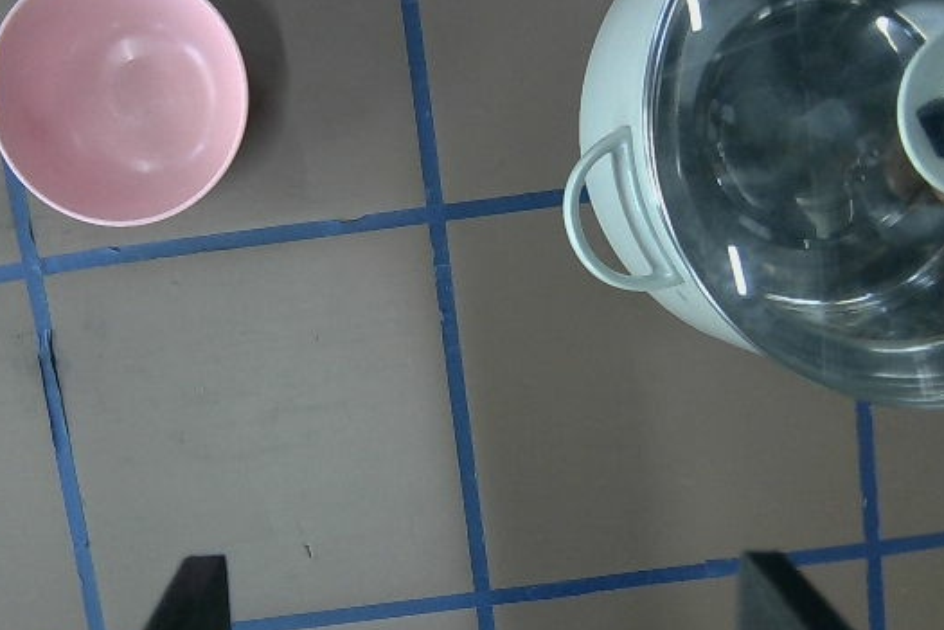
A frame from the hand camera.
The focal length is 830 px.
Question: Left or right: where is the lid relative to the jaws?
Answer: right

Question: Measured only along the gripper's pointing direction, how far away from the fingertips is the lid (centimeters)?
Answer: 27.7

